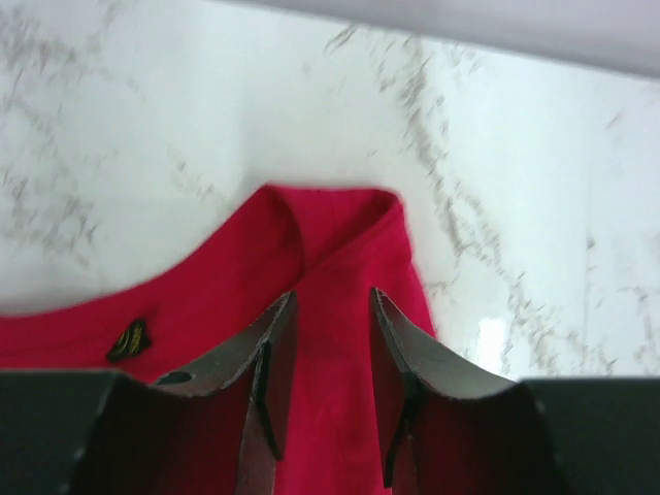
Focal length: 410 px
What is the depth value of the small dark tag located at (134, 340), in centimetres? It's about 15.3 centimetres away.
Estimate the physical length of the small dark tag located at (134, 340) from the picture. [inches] I'd say 0.6 inches.
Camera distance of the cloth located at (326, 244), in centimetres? Depth: 16.5 centimetres.
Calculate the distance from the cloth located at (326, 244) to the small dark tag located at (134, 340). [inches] Approximately 3.2 inches.
